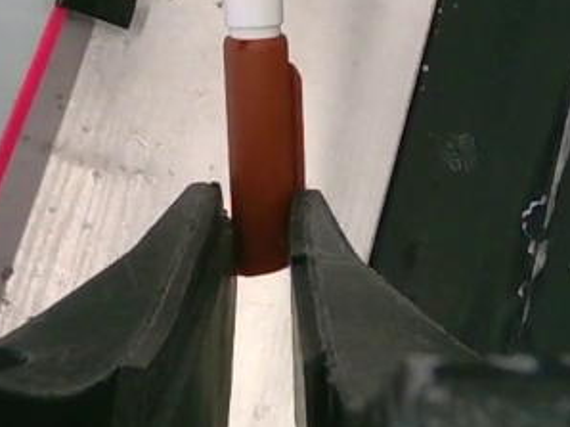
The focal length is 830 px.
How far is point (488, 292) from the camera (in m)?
0.32
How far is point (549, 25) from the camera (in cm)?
33.5
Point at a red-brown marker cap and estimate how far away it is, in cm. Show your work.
Location: (259, 75)
Opposite edges: (260, 41), (271, 270)
Size in the image = √((271 - 260)² + (270 - 41)²) = 229 px
True size ≈ 3.9 cm
Distance from the camera = focal length · true size / size in the image = 830 · 3.9 / 229 = 14.1 cm
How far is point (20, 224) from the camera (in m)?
0.30
